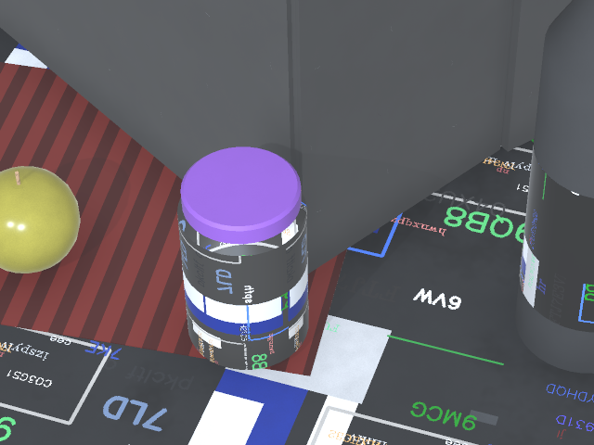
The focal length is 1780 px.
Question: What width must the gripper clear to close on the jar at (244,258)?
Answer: 7.6 cm

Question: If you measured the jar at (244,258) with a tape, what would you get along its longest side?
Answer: 14.4 cm

